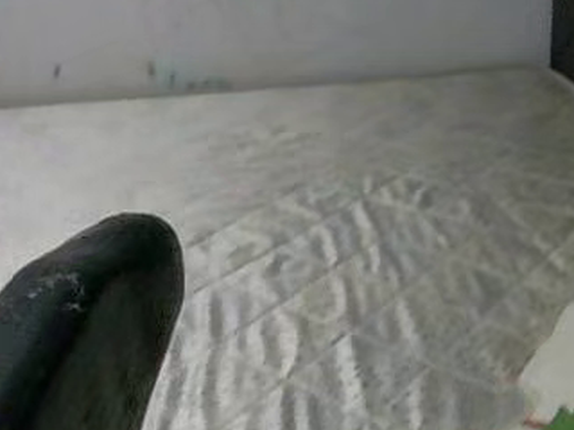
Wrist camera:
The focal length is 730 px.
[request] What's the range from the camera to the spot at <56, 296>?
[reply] 7.5cm
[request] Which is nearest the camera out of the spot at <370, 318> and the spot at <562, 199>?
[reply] the spot at <370, 318>
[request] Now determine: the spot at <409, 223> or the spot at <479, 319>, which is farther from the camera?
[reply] the spot at <409, 223>
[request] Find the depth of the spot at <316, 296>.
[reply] 82.4cm
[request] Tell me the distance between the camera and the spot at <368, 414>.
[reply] 65.5cm
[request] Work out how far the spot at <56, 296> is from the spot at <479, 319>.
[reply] 73.3cm
